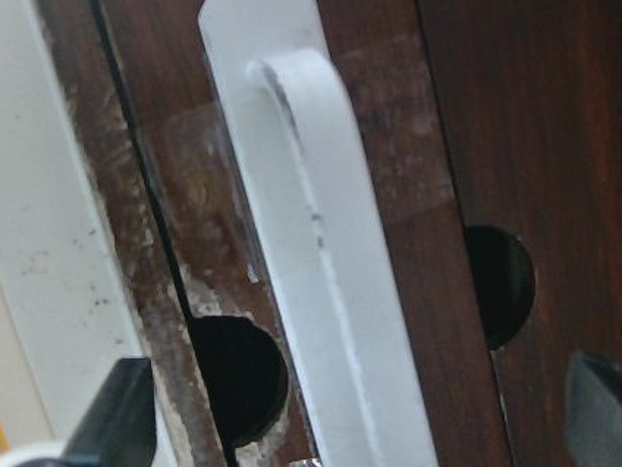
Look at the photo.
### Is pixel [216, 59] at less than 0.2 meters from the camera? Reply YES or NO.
YES

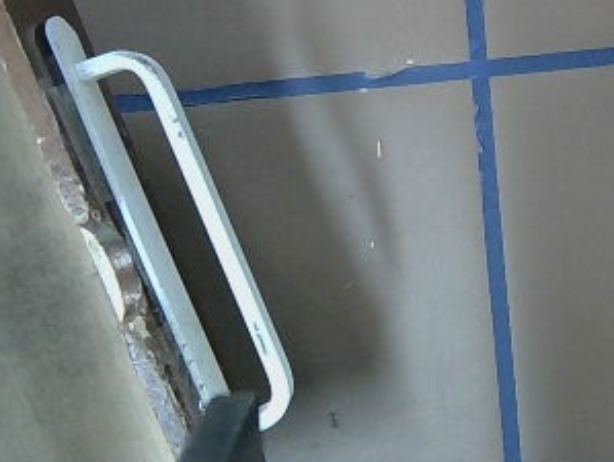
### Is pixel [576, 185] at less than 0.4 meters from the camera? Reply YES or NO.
NO

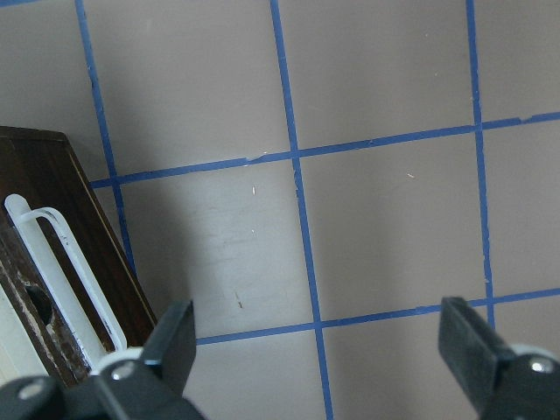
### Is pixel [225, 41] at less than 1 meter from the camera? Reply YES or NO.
YES

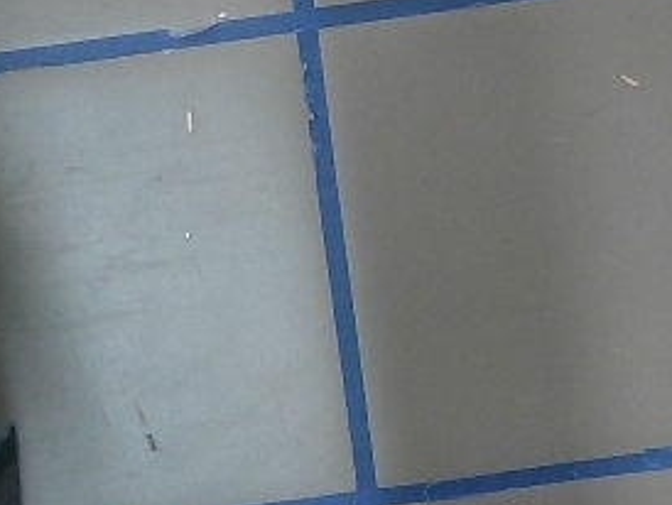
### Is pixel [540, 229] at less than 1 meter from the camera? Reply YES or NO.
YES

